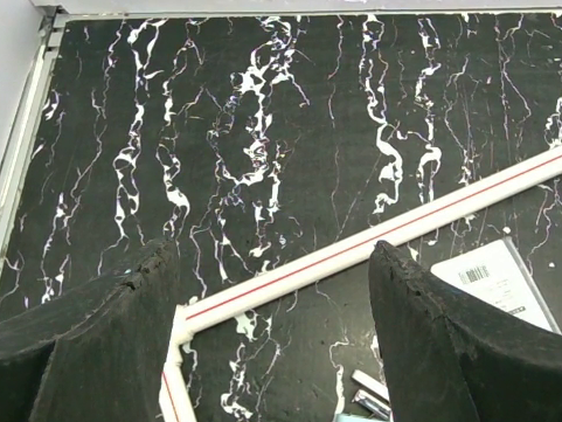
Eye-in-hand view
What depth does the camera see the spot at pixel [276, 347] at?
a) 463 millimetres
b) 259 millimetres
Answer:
a)
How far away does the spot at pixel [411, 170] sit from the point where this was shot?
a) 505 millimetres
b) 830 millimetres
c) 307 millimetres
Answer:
a)
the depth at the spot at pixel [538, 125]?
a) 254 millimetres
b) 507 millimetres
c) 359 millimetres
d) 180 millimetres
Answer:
b)
